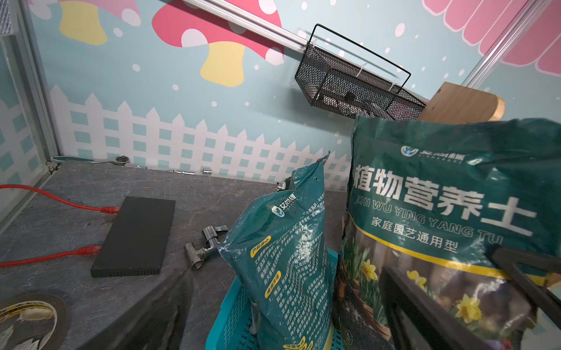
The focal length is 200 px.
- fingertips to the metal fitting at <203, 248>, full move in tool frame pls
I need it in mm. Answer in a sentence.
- The fingertips will meet the metal fitting at <203, 248> after a gripper-frame move of 170 millimeters to the left, 246 millimeters down and 243 millimeters forward.
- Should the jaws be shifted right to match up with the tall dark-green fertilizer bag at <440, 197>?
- Yes.
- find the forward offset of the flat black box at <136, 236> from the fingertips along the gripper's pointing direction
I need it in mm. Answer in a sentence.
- The approach-axis offset between the TCP and the flat black box at <136, 236> is 225 millimeters.
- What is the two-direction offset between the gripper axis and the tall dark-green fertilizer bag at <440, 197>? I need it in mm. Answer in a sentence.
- To center the tall dark-green fertilizer bag at <440, 197> on the tool axis, the gripper moves 176 millimeters to the right and 36 millimeters down.
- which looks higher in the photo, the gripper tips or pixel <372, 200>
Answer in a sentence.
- Pixel <372, 200> is higher in the photo.
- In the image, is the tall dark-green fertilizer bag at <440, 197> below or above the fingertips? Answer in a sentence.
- In the image, the tall dark-green fertilizer bag at <440, 197> is above the fingertips.
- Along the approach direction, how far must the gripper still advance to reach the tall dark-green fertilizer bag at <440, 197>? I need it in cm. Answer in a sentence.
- Measured along the approach axis, the fingertips are short of the tall dark-green fertilizer bag at <440, 197> by 12 centimeters.
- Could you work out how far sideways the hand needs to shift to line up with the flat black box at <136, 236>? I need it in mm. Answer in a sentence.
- The arm's lateral step to align the jaws with the flat black box at <136, 236> is 285 millimeters to the left.
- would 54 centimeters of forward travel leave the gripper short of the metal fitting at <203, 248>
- No.
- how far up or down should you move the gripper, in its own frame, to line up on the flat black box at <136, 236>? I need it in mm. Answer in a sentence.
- The TCP, moving up or down in the gripper frame to center on the flat black box at <136, 236>, needs to go 195 millimeters down.
